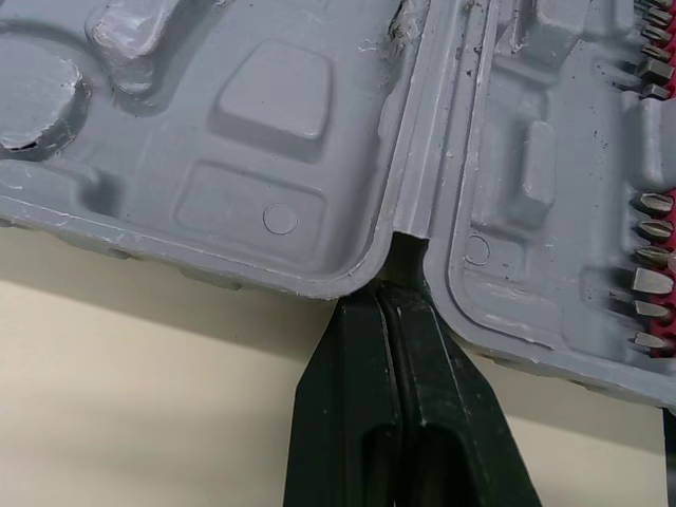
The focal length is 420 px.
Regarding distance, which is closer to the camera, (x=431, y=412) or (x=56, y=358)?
(x=431, y=412)

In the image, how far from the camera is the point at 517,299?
92 mm

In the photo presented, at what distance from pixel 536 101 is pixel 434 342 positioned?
92mm

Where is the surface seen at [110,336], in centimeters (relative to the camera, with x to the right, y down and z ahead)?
(-5.1, 1.8, 9.2)

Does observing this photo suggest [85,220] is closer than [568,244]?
Yes

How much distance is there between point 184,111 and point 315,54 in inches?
1.56

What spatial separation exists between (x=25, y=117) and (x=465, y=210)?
9.9 centimetres

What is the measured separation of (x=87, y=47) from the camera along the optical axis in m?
0.100

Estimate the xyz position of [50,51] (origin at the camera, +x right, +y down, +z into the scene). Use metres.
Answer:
(-0.068, -0.048, 0.097)

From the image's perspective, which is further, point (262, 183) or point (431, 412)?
point (262, 183)

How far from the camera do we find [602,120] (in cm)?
12.7

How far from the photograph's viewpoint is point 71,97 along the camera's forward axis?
0.094m

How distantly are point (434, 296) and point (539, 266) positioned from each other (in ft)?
0.146

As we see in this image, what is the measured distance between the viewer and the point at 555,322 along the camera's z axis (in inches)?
3.60

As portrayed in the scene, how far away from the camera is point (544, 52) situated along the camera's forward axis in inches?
4.90

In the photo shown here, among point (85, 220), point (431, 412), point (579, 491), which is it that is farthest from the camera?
point (579, 491)

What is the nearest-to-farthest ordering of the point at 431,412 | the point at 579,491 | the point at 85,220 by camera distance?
the point at 431,412 < the point at 85,220 < the point at 579,491

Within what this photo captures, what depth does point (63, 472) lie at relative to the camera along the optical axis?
83 millimetres

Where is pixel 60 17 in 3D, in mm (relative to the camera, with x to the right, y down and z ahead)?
(-68, -58, 100)

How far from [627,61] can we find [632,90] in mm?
11

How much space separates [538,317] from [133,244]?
0.276 feet

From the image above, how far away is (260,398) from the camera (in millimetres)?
93

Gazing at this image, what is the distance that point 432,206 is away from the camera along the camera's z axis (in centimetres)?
9.1
